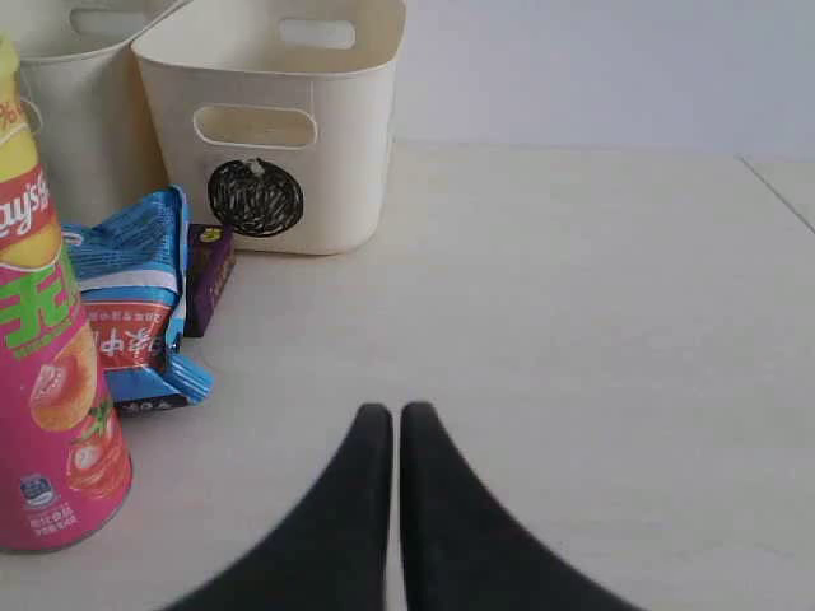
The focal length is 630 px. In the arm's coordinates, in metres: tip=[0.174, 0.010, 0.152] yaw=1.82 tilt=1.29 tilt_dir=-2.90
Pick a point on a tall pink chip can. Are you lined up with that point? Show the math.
Tall pink chip can: pixel (66, 474)
Spot straight below the gripper: below the image
Offset right in the image ~ -0.132 m
Offset up in the image ~ 0.083 m
Image right, in the arm's axes = (cos(yaw), sin(yaw)) = (cos(1.82), sin(1.82)) = (-0.247, 0.969)
Image up, in the arm's axes = (-sin(yaw), cos(yaw)) = (-0.969, -0.247)
Move = offset right * image right + offset up * image up = -0.132 * (-0.247, 0.969) + 0.083 * (-0.969, -0.247) = (-0.048, -0.148) m
New position = tip + move = (0.174, 0.010) + (-0.048, -0.148) = (0.126, -0.138) m
Length of the move = sqrt((-0.048)**2 + (-0.148)**2) = 0.156 m
Lined up (within 0.02 m)? 0.156 >= 0.02, so no
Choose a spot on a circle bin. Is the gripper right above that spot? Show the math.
Circle bin: pixel (270, 92)
Spot straight below the gripper: below the image
Offset right in the image ~ -0.079 m
Offset up in the image ~ 0.304 m
Image right, in the arm's axes = (cos(yaw), sin(yaw)) = (cos(1.82), sin(1.82)) = (-0.247, 0.969)
Image up, in the arm's axes = (-sin(yaw), cos(yaw)) = (-0.969, -0.247)
Move = offset right * image right + offset up * image up = -0.079 * (-0.247, 0.969) + 0.304 * (-0.969, -0.247) = (-0.275, -0.152) m
New position = tip + move = (0.174, 0.010) + (-0.275, -0.152) = (-0.101, -0.142) m
Length of the move = sqrt((-0.275)**2 + (-0.152)**2) = 0.314 m
Lined up (within 0.02 m)? 0.314 >= 0.02, so no
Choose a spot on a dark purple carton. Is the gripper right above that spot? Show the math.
Dark purple carton: pixel (210, 241)
Spot straight below the gripper: below the image
Offset right in the image ~ -0.125 m
Offset up in the image ~ 0.286 m
Image right, in the arm's axes = (cos(yaw), sin(yaw)) = (cos(1.82), sin(1.82)) = (-0.247, 0.969)
Image up, in the arm's axes = (-sin(yaw), cos(yaw)) = (-0.969, -0.247)
Move = offset right * image right + offset up * image up = -0.125 * (-0.247, 0.969) + 0.286 * (-0.969, -0.247) = (-0.246, -0.192) m
New position = tip + move = (0.174, 0.010) + (-0.246, -0.192) = (-0.072, -0.182) m
Length of the move = sqrt((-0.246)**2 + (-0.192)**2) = 0.312 m
Lined up (within 0.02 m)? 0.312 >= 0.02, so no
